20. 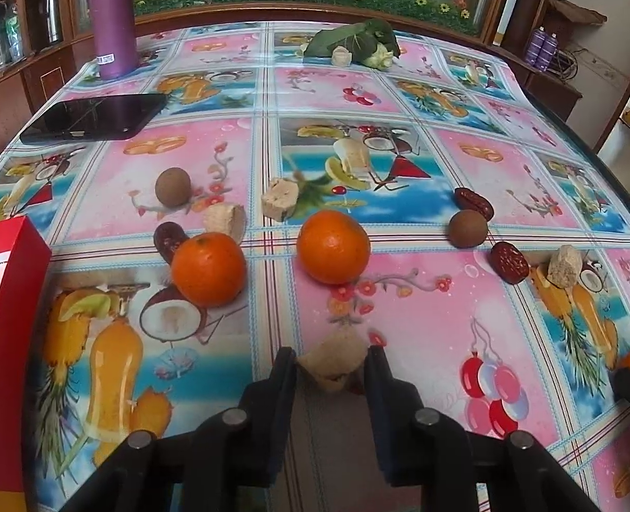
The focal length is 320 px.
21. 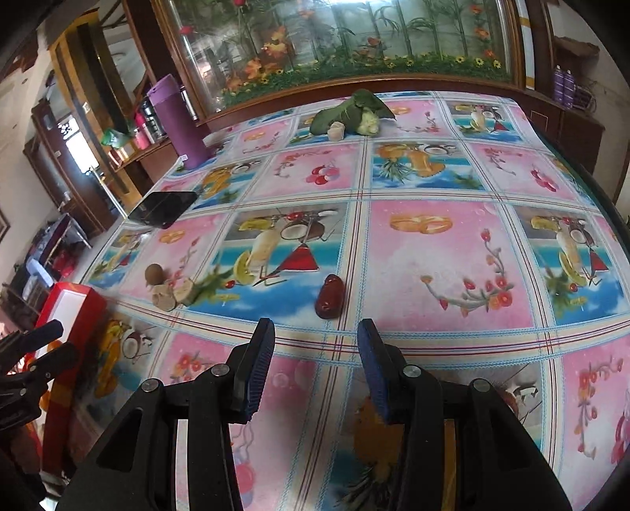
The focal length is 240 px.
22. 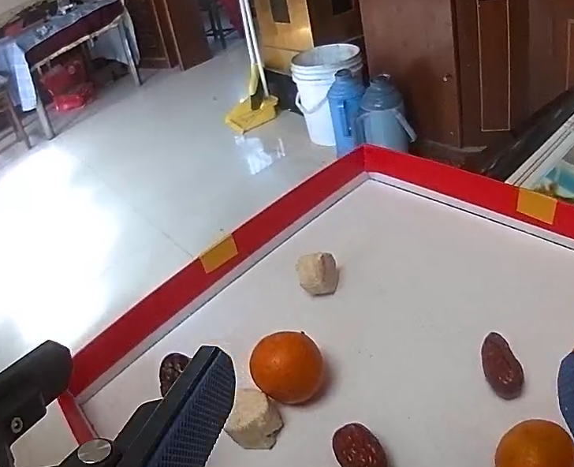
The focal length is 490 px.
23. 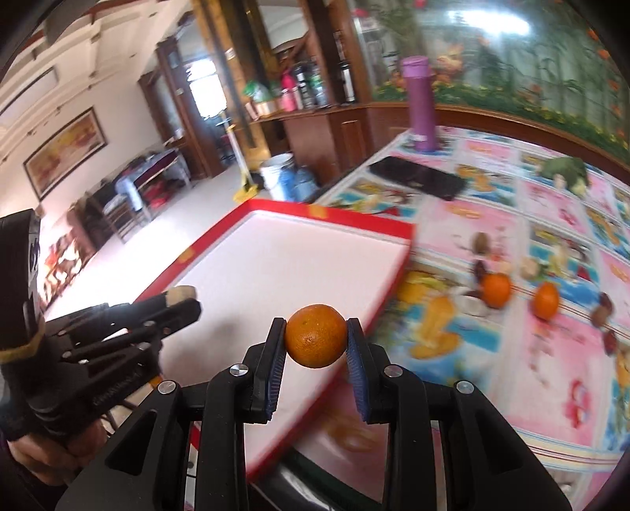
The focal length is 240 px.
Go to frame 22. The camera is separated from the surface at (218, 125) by 246.4 cm.
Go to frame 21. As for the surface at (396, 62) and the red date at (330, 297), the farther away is the surface at (396, 62).
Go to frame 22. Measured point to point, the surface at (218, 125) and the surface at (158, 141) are 33.8 cm apart.
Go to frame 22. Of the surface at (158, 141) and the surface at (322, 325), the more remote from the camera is the surface at (158, 141).
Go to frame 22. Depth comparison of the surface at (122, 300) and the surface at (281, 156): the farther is the surface at (281, 156).
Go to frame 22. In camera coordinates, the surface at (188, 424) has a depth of 9.1 cm.
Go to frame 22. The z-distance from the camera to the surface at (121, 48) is 349.2 cm.
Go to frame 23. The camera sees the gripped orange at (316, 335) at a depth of 10.2 cm.
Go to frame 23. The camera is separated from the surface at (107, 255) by 253.5 cm.
